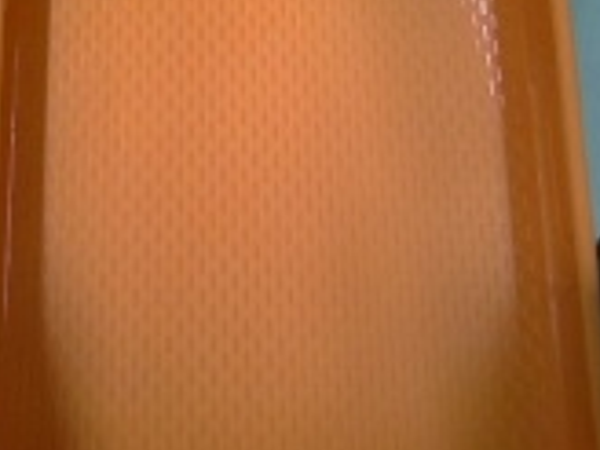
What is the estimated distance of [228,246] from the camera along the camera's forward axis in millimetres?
91

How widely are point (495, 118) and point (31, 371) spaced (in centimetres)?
6.2

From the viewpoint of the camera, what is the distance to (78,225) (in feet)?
0.29

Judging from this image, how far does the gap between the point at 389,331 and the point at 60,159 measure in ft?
0.14

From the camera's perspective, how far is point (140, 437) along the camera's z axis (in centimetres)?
8.5

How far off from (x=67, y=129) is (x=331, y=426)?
0.04m

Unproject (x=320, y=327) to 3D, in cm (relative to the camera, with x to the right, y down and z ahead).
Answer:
(0.2, 1.2, 9.1)

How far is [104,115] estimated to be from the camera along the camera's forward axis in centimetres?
9.2

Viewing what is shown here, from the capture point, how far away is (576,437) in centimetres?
9.0

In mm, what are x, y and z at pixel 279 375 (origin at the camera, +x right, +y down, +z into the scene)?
(-2, 17, 89)

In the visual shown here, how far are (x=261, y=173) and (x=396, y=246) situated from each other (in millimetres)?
18

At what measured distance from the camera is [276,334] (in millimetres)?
90

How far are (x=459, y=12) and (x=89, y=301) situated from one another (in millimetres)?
57

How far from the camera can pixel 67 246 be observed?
3.46 inches

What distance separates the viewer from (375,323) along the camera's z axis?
9.2cm

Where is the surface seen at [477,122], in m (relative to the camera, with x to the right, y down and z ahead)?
(0.021, -0.012, 0.099)

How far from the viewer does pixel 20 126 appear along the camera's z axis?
3.47 inches

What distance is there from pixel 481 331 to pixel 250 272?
27 millimetres
